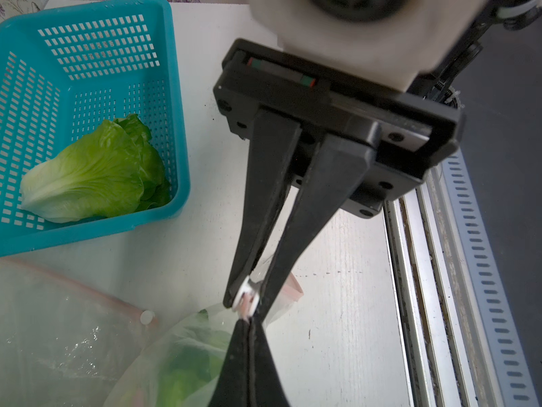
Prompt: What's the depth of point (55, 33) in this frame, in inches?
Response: It's 13.1 inches away.

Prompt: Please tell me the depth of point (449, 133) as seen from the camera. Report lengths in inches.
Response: It's roughly 3.9 inches from the lens.

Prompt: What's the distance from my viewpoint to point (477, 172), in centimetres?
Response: It's about 40.4 centimetres away.

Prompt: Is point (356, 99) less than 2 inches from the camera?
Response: no

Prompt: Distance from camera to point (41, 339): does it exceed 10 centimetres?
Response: yes

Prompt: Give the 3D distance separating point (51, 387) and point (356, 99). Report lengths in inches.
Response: Roughly 16.7 inches in a straight line.

